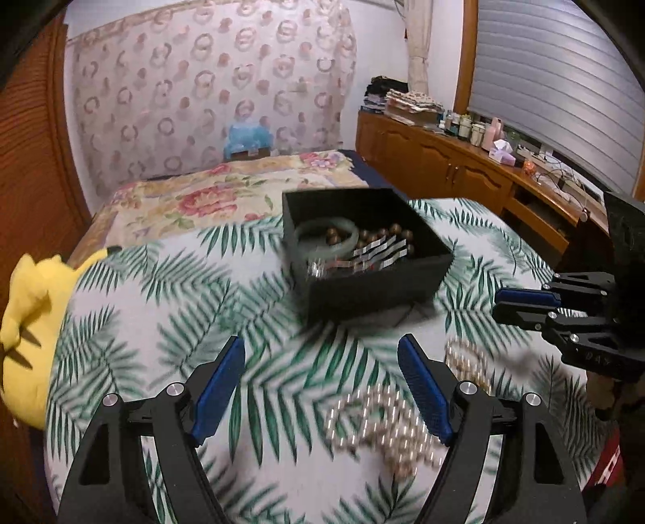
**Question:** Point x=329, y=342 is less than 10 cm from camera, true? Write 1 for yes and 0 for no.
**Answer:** 0

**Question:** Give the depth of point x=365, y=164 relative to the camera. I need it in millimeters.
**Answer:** 1303 mm or so.

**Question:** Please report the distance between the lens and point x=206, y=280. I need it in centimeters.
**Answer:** It's 22.8 cm away.

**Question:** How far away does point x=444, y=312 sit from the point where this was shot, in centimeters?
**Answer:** About 21.8 cm.

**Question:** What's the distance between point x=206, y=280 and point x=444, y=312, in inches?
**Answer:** Around 9.3 in.

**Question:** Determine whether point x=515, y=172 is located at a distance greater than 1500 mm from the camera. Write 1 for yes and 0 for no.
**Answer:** 0

